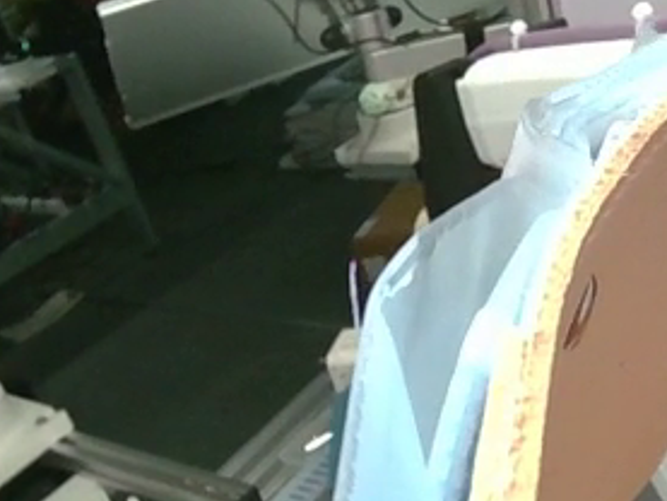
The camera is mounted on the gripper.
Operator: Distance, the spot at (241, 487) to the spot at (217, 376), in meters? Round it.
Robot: I'd say 1.92 m.
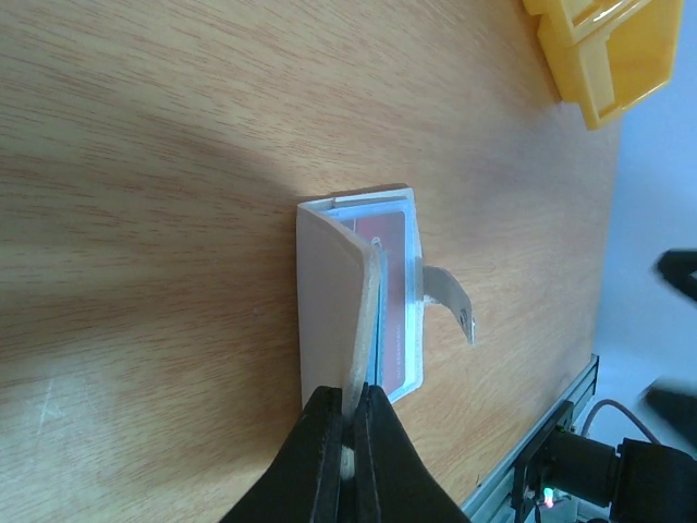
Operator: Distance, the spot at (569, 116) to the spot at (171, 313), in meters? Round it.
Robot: I'd say 0.43 m.
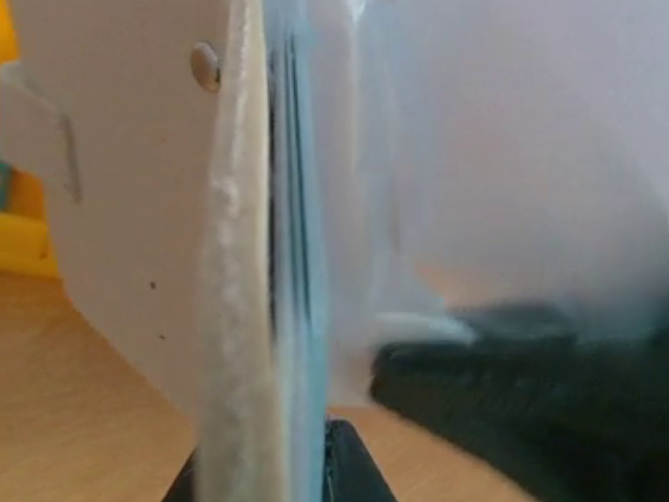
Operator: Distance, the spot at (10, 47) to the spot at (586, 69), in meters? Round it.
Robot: I'd say 0.62 m.
